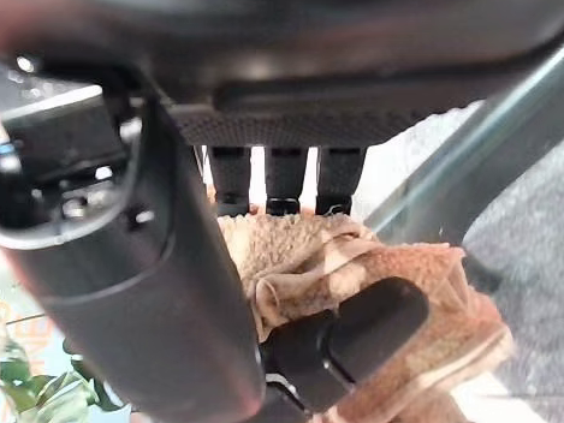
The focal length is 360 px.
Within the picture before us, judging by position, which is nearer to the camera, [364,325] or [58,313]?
[58,313]

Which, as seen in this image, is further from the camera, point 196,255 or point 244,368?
point 244,368

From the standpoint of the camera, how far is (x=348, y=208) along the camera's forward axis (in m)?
0.17

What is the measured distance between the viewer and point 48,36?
0.04 m

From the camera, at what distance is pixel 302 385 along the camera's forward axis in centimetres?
12.4

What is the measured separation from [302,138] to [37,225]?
5.9 centimetres

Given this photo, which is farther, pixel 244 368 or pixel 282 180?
pixel 282 180

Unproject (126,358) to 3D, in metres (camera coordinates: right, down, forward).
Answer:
(-0.032, 0.030, 0.072)

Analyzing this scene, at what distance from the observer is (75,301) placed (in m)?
0.06

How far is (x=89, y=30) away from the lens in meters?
0.04

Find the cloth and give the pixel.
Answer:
(425, 373)

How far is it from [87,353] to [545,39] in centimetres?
9.3

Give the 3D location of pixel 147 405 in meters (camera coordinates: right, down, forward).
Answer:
(-0.034, 0.049, 0.088)

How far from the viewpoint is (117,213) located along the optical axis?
0.05 m

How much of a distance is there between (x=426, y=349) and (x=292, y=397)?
2.81 inches

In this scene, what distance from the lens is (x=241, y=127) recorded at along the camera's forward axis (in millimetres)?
84

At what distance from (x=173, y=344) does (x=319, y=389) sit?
2.78 inches

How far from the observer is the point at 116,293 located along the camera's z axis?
0.194 ft
